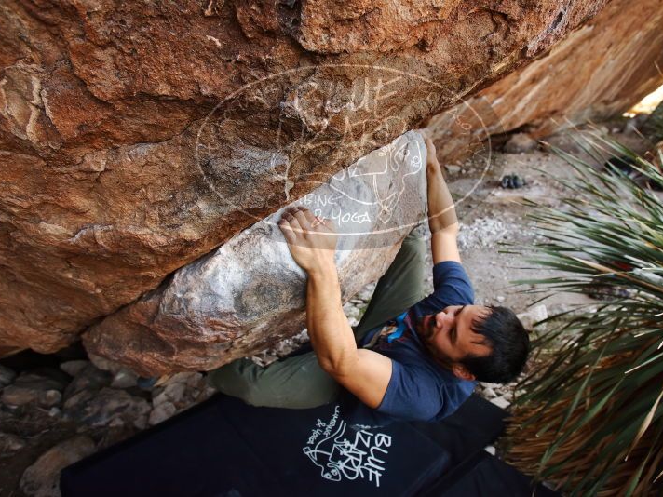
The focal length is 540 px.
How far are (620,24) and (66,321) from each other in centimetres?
458

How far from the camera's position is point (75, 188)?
1.28m

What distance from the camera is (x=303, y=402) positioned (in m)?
2.00

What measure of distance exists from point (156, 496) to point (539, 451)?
61.8 inches

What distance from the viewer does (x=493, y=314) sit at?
175cm

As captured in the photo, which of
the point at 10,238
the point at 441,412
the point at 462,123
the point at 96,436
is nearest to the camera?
the point at 10,238

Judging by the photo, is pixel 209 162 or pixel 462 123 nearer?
pixel 209 162

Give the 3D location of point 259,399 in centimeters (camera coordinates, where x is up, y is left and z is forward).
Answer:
(-55, 26, 199)

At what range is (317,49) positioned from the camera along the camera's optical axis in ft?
3.37

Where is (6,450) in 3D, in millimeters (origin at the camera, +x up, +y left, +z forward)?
(-851, 1368, 2306)

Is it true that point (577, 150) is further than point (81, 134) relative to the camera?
Yes

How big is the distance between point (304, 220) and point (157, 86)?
1.89 ft

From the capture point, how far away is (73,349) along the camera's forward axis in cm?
279

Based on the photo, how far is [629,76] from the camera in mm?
5477

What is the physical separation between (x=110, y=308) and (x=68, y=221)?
49 cm

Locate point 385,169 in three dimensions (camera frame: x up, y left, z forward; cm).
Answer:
(26, -18, 176)

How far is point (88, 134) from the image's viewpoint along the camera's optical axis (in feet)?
3.78

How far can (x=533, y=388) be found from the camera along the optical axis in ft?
7.58

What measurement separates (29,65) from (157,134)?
272 millimetres

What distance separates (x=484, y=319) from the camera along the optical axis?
174cm

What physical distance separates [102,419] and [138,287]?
1.16m

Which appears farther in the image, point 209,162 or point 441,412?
point 441,412

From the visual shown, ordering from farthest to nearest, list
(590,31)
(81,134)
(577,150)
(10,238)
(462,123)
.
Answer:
(577,150), (590,31), (462,123), (10,238), (81,134)
